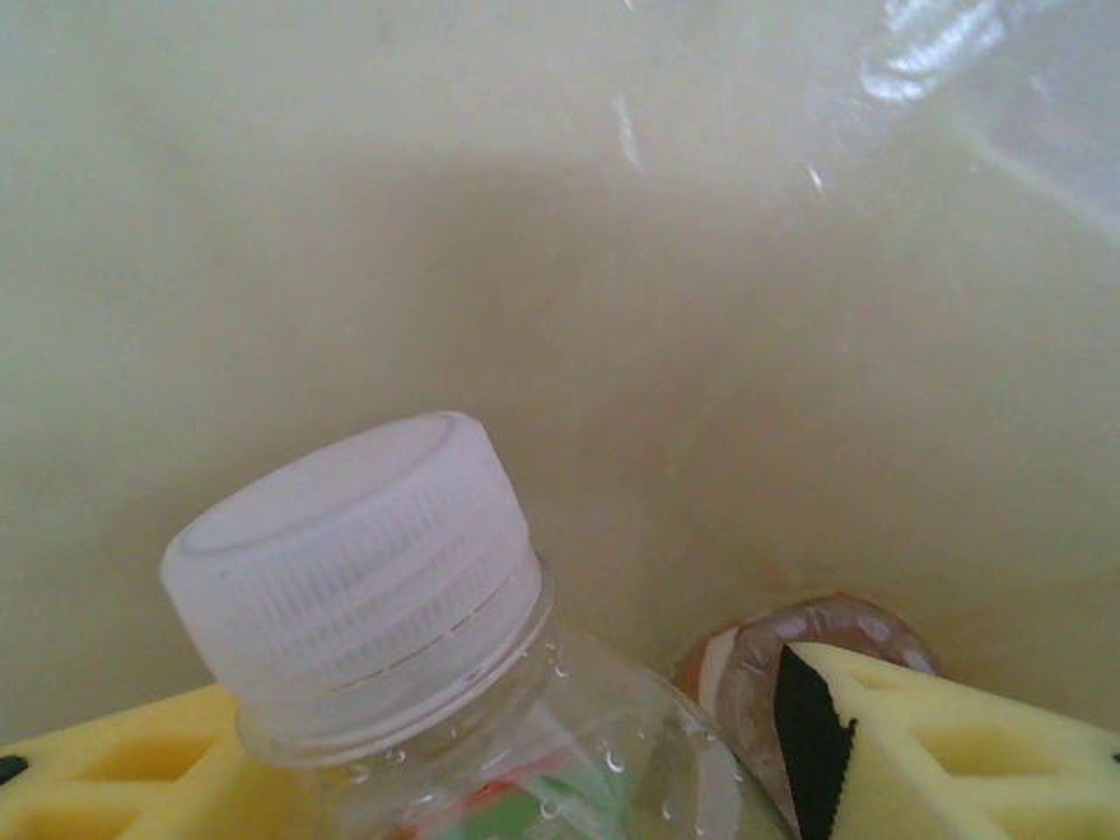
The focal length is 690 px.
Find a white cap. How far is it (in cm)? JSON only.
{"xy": [356, 594], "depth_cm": 6.3}
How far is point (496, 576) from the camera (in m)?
0.07
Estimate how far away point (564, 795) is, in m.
0.07
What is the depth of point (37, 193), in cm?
10.8
